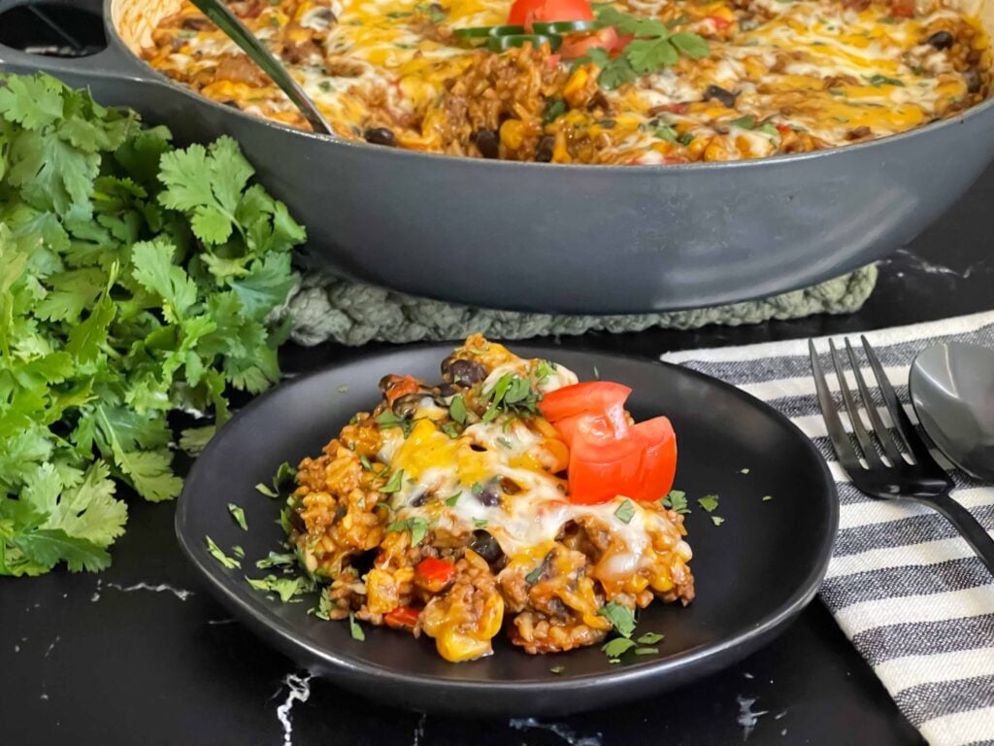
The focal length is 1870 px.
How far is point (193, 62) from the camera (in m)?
0.842
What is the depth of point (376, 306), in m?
0.793
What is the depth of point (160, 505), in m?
0.695
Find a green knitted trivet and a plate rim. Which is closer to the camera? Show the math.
Green knitted trivet: at (460, 322), depth ≈ 80.0 cm
Plate rim: at (546, 682), depth ≈ 55.2 cm
Comparison: 55.2 < 80.0
Closer: plate rim
